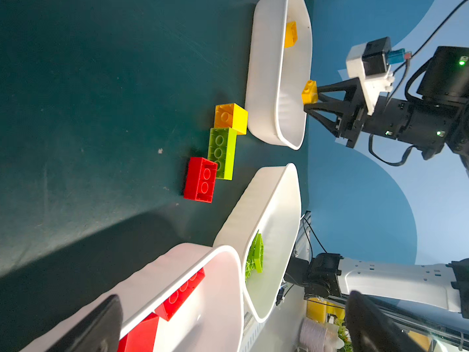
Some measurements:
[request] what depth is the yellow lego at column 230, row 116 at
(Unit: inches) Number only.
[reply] 11.5
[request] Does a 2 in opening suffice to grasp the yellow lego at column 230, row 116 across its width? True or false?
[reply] true
